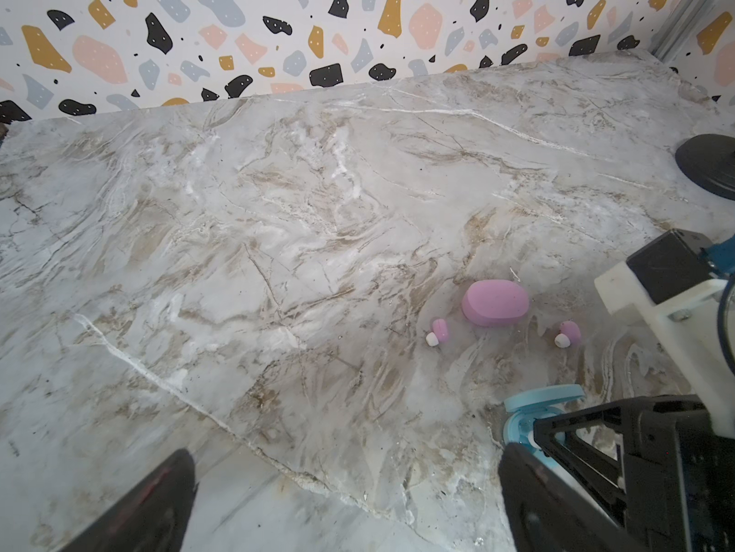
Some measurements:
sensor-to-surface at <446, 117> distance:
20in.
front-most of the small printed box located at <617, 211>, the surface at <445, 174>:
Small printed box not found.
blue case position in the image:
<540, 399>
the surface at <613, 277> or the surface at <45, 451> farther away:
The surface at <45, 451>.
